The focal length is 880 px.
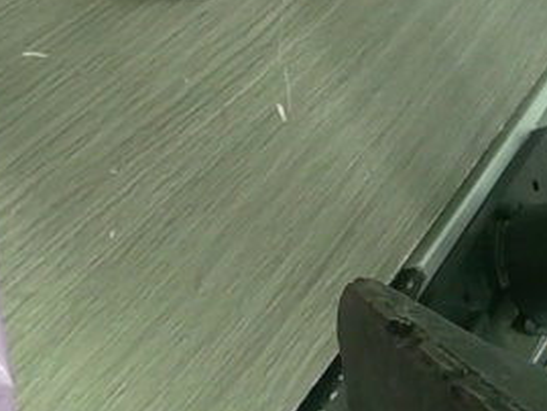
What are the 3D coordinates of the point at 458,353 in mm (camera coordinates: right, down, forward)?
(21, 17, 108)

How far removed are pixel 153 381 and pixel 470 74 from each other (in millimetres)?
280

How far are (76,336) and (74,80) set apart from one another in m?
0.09

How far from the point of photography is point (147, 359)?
316 millimetres

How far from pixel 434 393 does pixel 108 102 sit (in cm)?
24.0

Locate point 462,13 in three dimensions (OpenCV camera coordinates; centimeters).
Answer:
(10.3, -10.8, 51.5)

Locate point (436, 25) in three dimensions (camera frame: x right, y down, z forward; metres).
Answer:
(0.085, -0.097, 0.493)

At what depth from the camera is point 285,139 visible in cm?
39.1

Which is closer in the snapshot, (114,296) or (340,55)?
(114,296)

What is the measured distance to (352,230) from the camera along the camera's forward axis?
41.1cm

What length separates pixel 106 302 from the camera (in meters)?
0.31

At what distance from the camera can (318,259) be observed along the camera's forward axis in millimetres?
391

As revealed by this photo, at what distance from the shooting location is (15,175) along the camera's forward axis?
0.29 meters

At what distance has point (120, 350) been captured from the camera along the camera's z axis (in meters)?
0.31

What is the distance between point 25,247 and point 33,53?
0.07m

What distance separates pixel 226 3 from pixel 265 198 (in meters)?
0.09

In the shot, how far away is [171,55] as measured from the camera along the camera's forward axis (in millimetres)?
352

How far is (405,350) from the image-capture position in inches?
4.60

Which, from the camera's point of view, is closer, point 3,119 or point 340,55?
point 3,119

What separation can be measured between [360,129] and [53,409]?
211 millimetres
